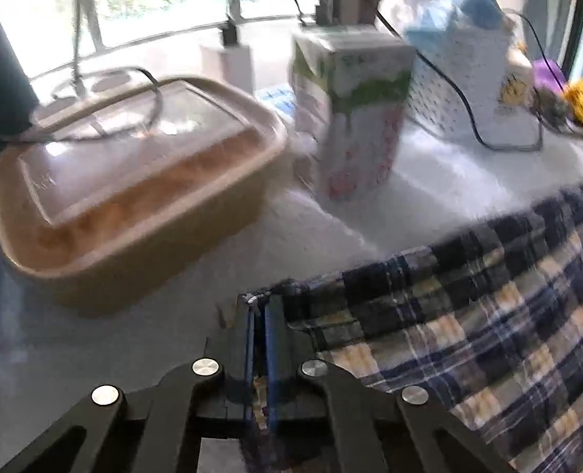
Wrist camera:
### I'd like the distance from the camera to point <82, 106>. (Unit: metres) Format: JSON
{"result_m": 0.158}

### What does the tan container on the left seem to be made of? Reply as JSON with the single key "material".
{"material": "plastic"}

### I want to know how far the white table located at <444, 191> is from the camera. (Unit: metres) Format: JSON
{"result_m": 0.228}

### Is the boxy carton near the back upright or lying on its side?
Upright

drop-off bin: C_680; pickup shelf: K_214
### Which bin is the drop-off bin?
C_680

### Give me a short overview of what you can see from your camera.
A dark blue and cream checked cloth lies on a pale grey surface, just beyond my black gripper. On the left is a tan container with a see-through top, and a boxy carton stands beside it. Further back there are a white basket with holes, some dark cables and a bright window area.

